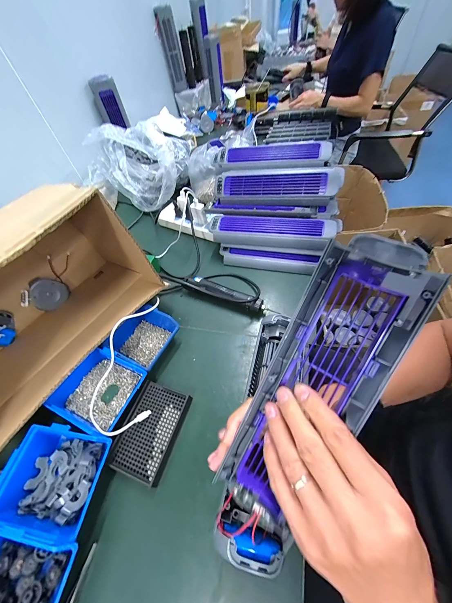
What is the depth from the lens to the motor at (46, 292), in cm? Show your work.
Edges: (28, 293), (70, 293)
Physical size across the view: about 10.4 cm
Size in pixels = 70 - 28 = 42 px
Focal length: about 230 px
Distance = focal length * physical size / size in pixels = 230 * 10.4 / 42 = 57.0 cm
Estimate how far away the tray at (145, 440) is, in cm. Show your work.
Edges: (167, 388), (130, 477)
Physical size across the view: about 16.1 cm
Size in pixels = sqrt((167 - 130)^2 + (477 - 388)^2) = 96 px
Distance = focal length * physical size / size in pixels = 230 * 16.1 / 96 = 38.6 cm
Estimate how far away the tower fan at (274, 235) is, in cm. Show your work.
Edges: (208, 229), (335, 235)
Physical size across the view: about 31.3 cm
Size in pixels = sqrt((335 - 208)^2 + (235 - 229)^2) = 127 px
Distance = focal length * physical size / size in pixels = 230 * 31.3 / 127 = 56.7 cm
